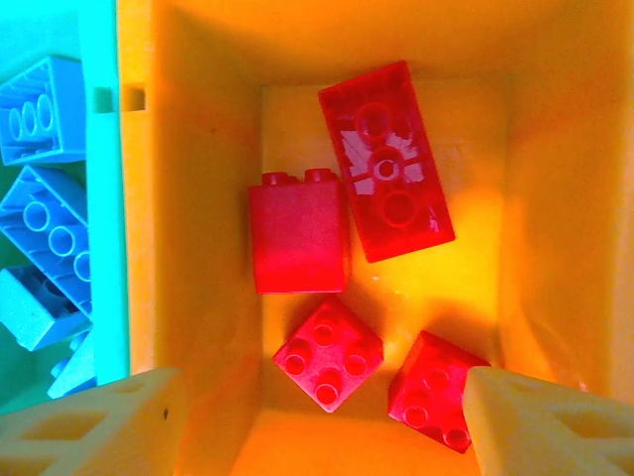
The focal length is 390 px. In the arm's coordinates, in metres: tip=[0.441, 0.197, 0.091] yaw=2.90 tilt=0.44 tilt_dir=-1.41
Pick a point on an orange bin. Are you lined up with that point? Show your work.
Orange bin: at (522, 81)
Going straight down, the gripper lands at: (349, 324)
Offset right in the picture ~ 0.059 m
Offset up in the picture ~ 0.087 m
Picture right, in the arm's axes = (cos(yaw), sin(yaw)) = (cos(2.90), sin(2.90)) = (-0.971, 0.239)
Picture up, in the arm's axes = (-sin(yaw), cos(yaw)) = (-0.239, -0.971)
Move = offset right * picture right + offset up * picture up = 0.059 * (-0.971, 0.239) + 0.087 * (-0.239, -0.971) = (-0.078, -0.070) m
Target = tip + move = (0.441, 0.197) + (-0.078, -0.070) = (0.363, 0.127) m
Distance to move = sqrt((-0.078)**2 + (-0.070)**2) = 0.105 m
Lined up (within 0.02 m)? 0.105 >= 0.02, so no
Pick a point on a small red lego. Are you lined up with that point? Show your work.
Small red lego: at (333, 352)
Going straight down, the gripper lands at: (349, 324)
Offset right in the picture ~ -0.007 m
Offset up in the picture ~ -0.011 m
Picture right, in the arm's axes = (cos(yaw), sin(yaw)) = (cos(2.90), sin(2.90)) = (-0.971, 0.239)
Picture up, in the arm's axes = (-sin(yaw), cos(yaw)) = (-0.239, -0.971)
Move = offset right * picture right + offset up * picture up = -0.007 * (-0.971, 0.239) + (-0.011) * (-0.239, -0.971) = (0.009, 0.009) m
Target = tip + move = (0.441, 0.197) + (0.009, 0.009) = (0.450, 0.206) m
Distance to move = sqrt(0.009**2 + 0.009**2) = 0.013 m
Lined up (within 0.02 m)? 0.013 < 0.02, so yes
